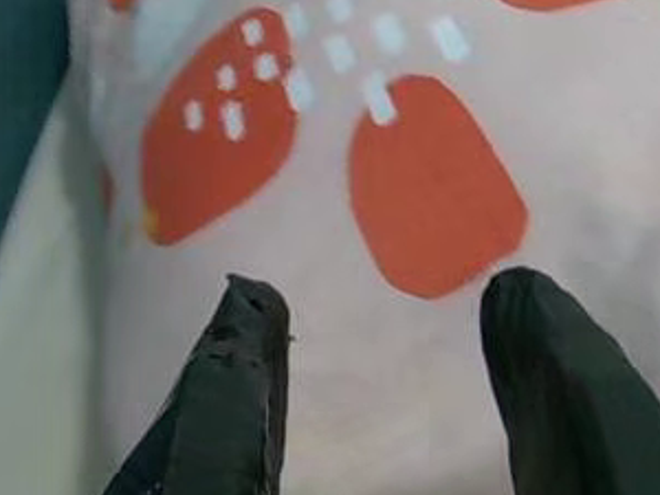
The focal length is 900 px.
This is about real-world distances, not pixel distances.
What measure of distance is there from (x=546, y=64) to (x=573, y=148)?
2.3cm

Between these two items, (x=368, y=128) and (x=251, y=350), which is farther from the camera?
(x=368, y=128)

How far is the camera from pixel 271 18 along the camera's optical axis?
0.26 meters

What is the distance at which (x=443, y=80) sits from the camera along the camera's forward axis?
21.0cm

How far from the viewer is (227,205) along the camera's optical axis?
0.736ft

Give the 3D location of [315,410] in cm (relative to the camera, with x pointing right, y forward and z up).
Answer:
(-0.3, 18.1, -3.3)

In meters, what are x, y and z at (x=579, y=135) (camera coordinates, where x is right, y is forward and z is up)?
(0.052, 0.189, 0.023)

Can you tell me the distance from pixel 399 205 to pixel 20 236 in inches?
12.96

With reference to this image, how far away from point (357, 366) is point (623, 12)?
0.10m

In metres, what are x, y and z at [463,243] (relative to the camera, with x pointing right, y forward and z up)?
(0.028, 0.188, 0.001)

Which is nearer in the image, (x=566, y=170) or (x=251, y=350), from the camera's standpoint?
(x=251, y=350)

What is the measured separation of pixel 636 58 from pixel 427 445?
93mm

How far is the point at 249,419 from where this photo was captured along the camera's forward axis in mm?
78

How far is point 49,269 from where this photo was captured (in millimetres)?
445

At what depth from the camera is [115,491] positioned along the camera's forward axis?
75mm

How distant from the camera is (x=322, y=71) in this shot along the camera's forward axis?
0.759 ft

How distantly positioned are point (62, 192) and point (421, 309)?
1.138ft

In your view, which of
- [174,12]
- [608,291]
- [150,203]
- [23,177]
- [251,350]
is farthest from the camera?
[23,177]

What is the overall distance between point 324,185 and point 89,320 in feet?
0.75

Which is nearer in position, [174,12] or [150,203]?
[150,203]

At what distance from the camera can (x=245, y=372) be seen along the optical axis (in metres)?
0.09

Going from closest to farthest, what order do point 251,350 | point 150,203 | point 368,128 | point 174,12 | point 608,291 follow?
point 251,350, point 608,291, point 368,128, point 150,203, point 174,12

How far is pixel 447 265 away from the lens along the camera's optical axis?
0.614 feet
